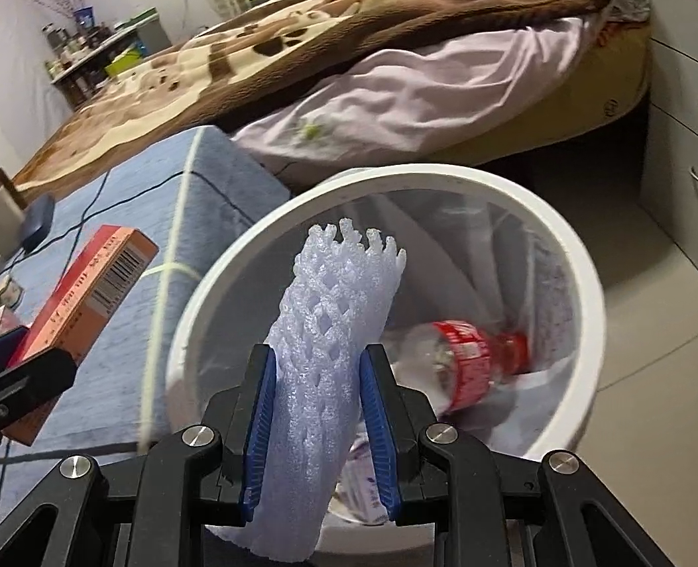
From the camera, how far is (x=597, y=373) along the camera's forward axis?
0.144 meters

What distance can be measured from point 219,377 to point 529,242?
0.681 feet

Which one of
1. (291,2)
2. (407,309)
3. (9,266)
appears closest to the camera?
(407,309)

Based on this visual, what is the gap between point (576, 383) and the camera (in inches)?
5.72

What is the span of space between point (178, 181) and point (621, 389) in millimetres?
737

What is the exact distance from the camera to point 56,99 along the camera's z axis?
6.194ft

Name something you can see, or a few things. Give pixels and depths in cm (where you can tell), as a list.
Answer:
- white foam fruit net [321, 381]
- red label [461, 354]: 23.4 cm
- white trash bin [573, 281]: 18.0 cm

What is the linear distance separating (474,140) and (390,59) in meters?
0.181

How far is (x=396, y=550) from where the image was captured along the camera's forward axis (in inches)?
5.02

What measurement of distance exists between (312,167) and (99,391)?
446 mm

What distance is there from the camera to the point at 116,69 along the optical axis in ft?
6.283

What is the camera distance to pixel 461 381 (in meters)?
0.229

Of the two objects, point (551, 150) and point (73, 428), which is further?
point (551, 150)

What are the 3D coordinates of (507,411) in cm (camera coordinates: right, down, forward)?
(10.7, 8.6, 25.1)

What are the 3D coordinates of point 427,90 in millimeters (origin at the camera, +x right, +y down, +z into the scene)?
(121, -279, 543)

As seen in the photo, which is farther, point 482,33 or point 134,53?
point 134,53

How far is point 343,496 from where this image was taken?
0.766 feet

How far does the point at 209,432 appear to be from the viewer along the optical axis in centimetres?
7.8
